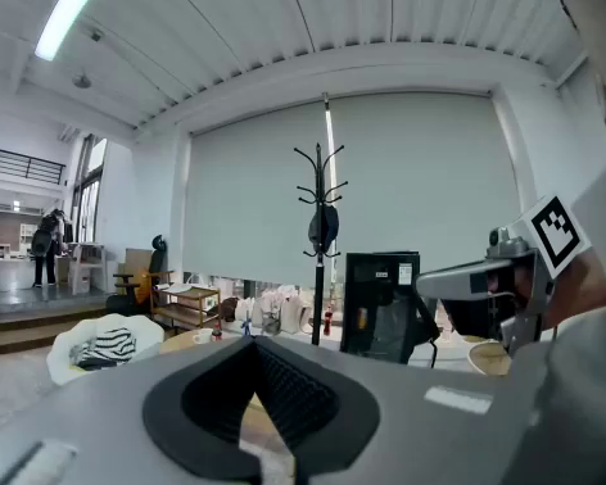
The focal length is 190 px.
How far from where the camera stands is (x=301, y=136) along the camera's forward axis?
1.79m

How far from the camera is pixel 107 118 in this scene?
1.58 m

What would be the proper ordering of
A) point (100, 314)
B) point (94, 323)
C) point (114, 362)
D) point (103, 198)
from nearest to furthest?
point (114, 362)
point (94, 323)
point (100, 314)
point (103, 198)

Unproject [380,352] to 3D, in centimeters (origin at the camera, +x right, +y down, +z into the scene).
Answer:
(44.9, 59.6, 100.0)

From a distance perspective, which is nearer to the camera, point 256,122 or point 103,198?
point 256,122

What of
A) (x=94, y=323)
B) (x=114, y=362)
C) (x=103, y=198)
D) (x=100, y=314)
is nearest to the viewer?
(x=114, y=362)

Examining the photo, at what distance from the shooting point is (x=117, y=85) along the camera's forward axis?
3.881 feet

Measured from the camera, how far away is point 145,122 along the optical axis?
2.00 meters

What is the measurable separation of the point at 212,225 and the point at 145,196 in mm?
1163

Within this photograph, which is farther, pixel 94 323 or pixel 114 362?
pixel 94 323

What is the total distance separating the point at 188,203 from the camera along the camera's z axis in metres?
2.08

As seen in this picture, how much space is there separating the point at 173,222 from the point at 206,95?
62.05 inches

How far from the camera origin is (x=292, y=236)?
5.825 ft

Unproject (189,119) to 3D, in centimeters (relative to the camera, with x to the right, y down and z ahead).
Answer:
(-134.6, -157.3, 190.8)

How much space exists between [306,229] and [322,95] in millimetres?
1388

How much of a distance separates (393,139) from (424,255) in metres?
1.03

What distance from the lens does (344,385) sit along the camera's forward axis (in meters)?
0.06

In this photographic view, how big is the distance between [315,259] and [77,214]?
6.79 meters

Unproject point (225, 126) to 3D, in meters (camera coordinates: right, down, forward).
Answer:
(-0.881, -1.430, 2.010)

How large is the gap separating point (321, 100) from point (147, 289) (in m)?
2.62

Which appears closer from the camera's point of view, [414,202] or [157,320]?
[414,202]

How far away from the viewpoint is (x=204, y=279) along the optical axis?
2.01 meters

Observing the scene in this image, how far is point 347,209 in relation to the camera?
168.7 cm
